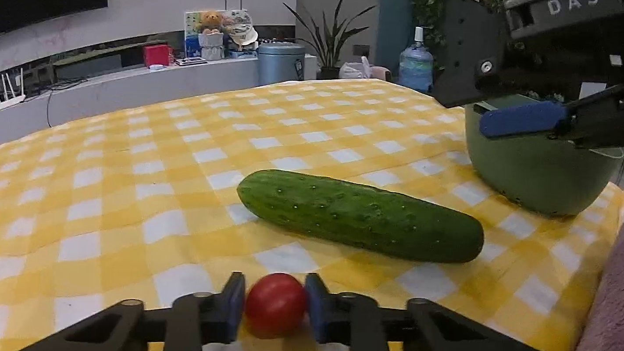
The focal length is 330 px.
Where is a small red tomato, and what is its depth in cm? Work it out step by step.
Pixel: (276, 302)
Opposite edges: (275, 273), (275, 337)
Apparent size = 337 − 273 = 64 px
Actual size ≈ 2.7 cm
Distance = focal length × actual size ÷ apparent size = 330 × 2.7 ÷ 64 = 13.9 cm
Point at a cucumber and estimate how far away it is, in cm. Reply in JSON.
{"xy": [387, 223], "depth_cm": 17.6}
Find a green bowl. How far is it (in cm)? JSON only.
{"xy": [548, 177], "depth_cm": 19.6}
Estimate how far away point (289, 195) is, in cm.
19.5
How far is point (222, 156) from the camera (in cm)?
30.9
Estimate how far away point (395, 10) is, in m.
2.177
